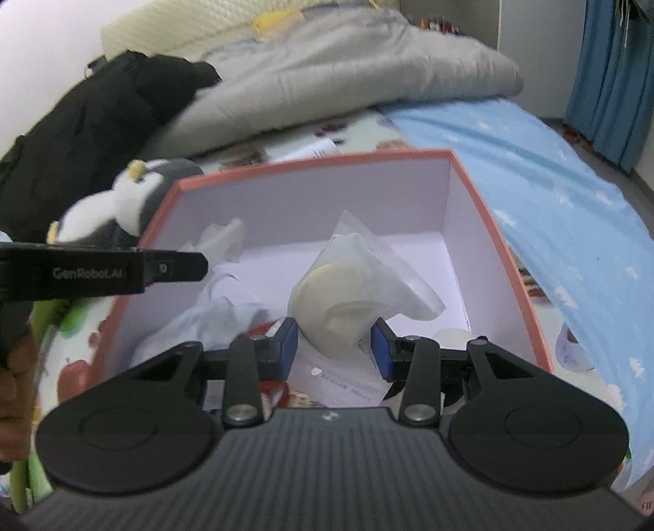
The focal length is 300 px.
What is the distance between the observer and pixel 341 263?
0.141 m

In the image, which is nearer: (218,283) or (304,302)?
(304,302)

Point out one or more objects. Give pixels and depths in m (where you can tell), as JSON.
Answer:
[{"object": "grey duvet", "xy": [348, 70], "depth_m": 0.510}, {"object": "clear bag", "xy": [352, 286]}]

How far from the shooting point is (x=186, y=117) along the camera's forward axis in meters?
0.469

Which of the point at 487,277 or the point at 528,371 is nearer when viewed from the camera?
the point at 528,371

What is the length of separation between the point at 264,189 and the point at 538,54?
6.131 feet

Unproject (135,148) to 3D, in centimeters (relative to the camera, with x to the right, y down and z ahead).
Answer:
(-35.4, -18.6, 44.0)

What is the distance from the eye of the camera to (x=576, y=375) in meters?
0.208

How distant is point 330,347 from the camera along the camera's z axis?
0.452ft

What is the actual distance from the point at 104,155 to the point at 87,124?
0.095 m

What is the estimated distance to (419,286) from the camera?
0.461ft

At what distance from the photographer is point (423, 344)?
0.093 metres

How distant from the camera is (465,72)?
0.563 metres

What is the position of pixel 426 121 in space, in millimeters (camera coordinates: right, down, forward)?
(187, -261, 547)

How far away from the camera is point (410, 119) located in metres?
0.563

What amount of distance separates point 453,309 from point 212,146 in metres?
0.509

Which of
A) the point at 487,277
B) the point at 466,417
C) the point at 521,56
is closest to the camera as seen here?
the point at 466,417

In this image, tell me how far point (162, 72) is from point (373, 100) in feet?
1.382
